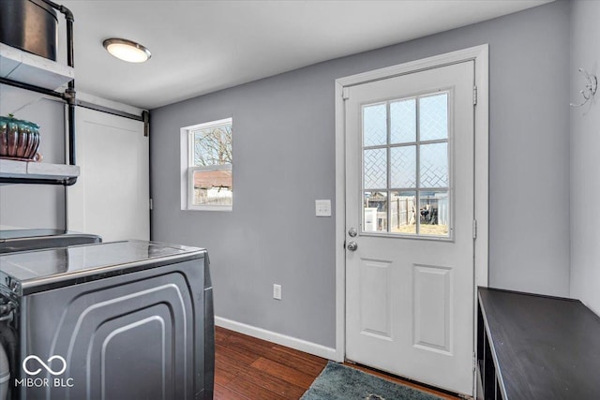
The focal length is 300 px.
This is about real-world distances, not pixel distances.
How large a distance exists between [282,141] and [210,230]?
3.84ft

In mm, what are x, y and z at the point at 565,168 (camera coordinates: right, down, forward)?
(1379, -165, 1568)

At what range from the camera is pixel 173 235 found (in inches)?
128

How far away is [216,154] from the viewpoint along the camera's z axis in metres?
3.06

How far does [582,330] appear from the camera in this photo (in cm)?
117

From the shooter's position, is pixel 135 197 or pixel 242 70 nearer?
pixel 242 70

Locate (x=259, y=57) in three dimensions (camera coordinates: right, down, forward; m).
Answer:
(-0.30, -1.04, 2.20)

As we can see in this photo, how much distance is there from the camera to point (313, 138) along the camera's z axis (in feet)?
7.63

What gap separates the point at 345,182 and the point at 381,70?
0.79 metres

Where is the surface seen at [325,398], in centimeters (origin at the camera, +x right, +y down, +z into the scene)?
(15, 118, 180)

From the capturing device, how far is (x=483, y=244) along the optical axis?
5.76 feet

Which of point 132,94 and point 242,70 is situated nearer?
point 242,70

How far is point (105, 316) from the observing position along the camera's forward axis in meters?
0.77

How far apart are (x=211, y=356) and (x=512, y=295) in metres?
1.55

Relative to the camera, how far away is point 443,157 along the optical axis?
1.87 meters

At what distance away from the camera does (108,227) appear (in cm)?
309

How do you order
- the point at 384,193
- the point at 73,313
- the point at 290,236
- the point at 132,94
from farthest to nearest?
1. the point at 132,94
2. the point at 290,236
3. the point at 384,193
4. the point at 73,313

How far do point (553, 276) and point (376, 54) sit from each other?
1.70 metres

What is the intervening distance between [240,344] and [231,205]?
4.01 ft

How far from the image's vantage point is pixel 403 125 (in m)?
1.99

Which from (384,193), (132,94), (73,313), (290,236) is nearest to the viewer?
(73,313)

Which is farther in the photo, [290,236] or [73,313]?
[290,236]

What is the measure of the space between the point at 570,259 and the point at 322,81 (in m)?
1.86
